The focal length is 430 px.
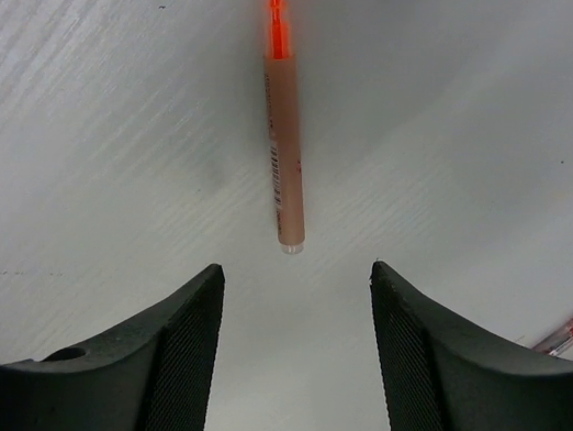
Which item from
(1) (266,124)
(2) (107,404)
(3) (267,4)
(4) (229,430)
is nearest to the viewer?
(2) (107,404)

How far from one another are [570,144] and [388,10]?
104 mm

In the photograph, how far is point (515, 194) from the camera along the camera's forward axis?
0.631 feet

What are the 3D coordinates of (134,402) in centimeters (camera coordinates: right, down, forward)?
(-2.5, 3.1, 7.2)

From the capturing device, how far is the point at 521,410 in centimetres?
4.9

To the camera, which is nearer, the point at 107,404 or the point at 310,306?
the point at 107,404

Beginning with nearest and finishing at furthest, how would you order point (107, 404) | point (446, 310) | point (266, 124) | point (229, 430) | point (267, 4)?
point (107, 404), point (446, 310), point (267, 4), point (266, 124), point (229, 430)

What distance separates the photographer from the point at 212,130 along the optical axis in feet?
0.520

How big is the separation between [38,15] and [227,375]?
186 millimetres

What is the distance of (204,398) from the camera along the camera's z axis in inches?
4.74

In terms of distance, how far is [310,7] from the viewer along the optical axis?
0.139m

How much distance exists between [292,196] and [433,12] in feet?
0.270

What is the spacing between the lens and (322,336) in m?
0.229

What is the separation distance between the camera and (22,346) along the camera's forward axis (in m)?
0.206

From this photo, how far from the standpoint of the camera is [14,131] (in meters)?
0.150

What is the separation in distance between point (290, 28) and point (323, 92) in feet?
0.083

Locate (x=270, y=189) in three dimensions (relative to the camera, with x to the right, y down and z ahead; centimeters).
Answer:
(-0.6, -1.0, 17.5)

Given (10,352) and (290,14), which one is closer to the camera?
(290,14)

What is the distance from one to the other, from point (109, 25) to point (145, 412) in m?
0.115

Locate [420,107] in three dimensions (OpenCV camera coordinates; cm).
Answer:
(5.2, -4.1, 16.3)

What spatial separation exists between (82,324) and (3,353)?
0.042 m

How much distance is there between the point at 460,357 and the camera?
6.9 centimetres

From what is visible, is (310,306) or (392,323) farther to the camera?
(310,306)
